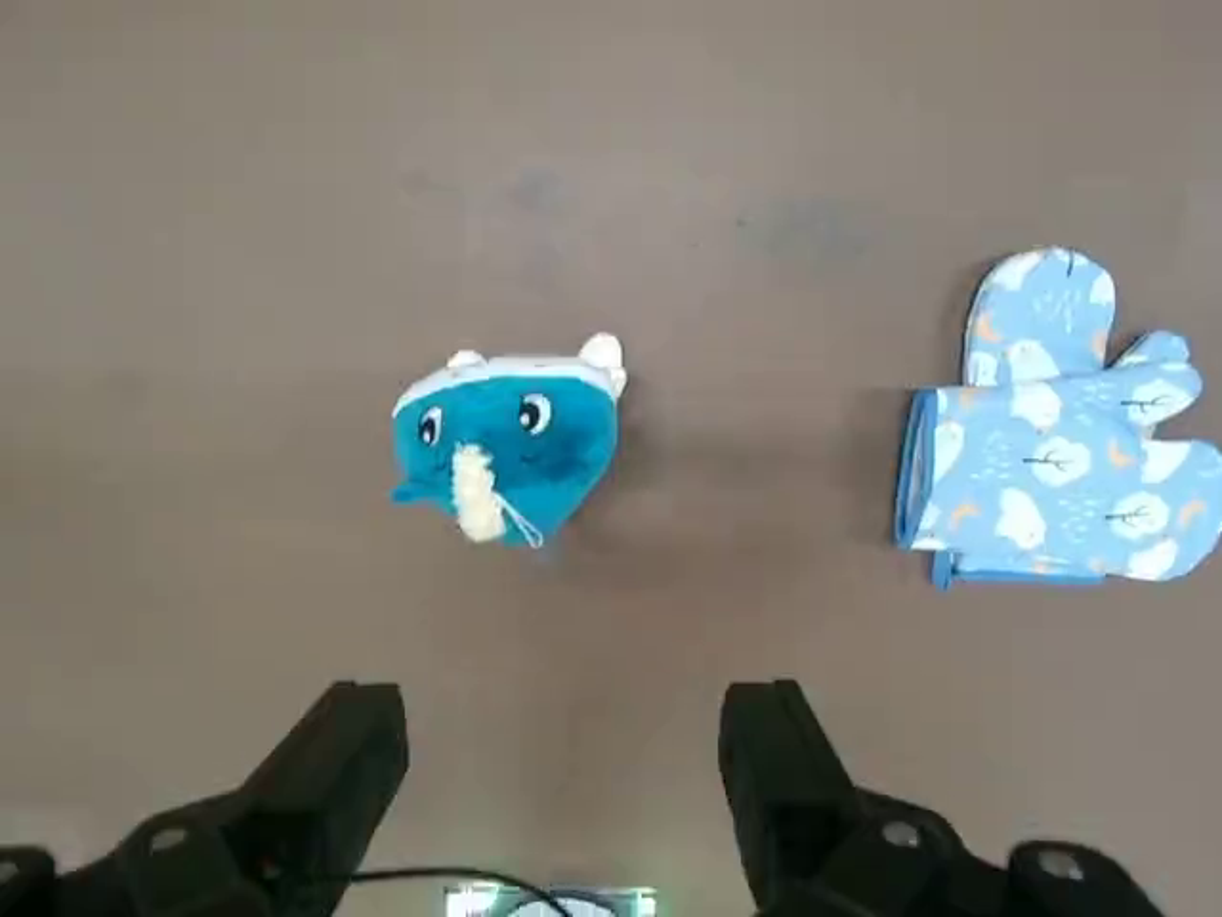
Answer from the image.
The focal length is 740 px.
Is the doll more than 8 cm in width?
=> yes
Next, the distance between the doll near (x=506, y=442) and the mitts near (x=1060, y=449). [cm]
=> around 42.5 cm
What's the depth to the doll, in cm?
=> around 40.9 cm
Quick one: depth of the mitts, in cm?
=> around 55.8 cm
